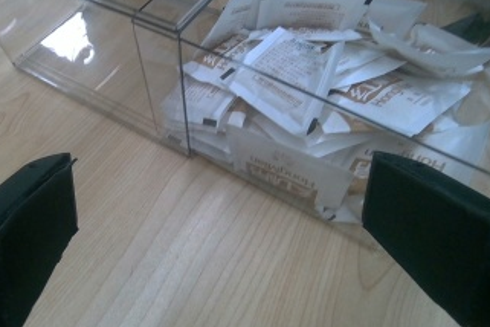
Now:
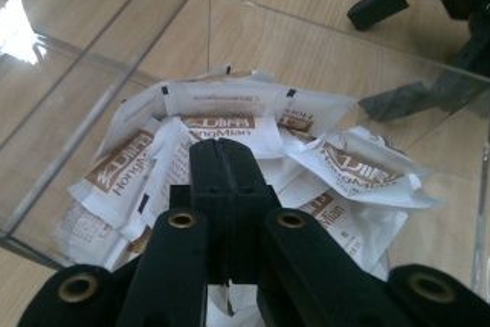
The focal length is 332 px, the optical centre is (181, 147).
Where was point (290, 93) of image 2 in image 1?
[368, 1]
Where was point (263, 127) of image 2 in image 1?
[341, 31]
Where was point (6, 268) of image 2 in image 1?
[111, 143]
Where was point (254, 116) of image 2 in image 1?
[331, 28]
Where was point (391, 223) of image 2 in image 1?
[457, 93]
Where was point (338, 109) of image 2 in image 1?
[407, 16]
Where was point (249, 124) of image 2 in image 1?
[329, 29]
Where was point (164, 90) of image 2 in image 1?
out of view
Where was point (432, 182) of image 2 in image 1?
out of view
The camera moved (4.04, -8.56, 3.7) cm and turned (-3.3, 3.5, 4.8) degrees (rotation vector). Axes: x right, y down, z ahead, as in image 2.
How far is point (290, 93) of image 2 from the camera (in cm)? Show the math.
In image 1: (368, 1)
Lens distortion: small
With the camera's turn undone = (368, 1) rotated by (3.3, -3.5, -4.8) degrees = (334, -32)
Shift in y = -32 - 93 = -125 px
Pixels from centre = -32 - 147 = -179 px
Depth = (focal length · move down - pixels from centre · move ahead) / shift = (332 · (-8.56) - (-179) · 3.7) / (-125) = (-2841.92 - (-662.3)) / (-125) = -2179.62 / (-125) = 17.4 cm
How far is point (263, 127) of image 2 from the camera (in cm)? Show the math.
In image 1: (341, 31)
Lens distortion: small
With the camera's turn undone = (341, 31) rotated by (3.3, -3.5, -4.8) degrees = (309, 0)
Shift in y = 0 - 127 = -127 px
Pixels from centre = 0 - 147 = -147 px
Depth = (focal length · move down - pixels from centre · move ahead) / shift = (332 · (-8.56) - (-147) · 3.7) / (-127) = (-2841.92 - (-543.9)) / (-127) = -2298.02 / (-127) = 18.1 cm
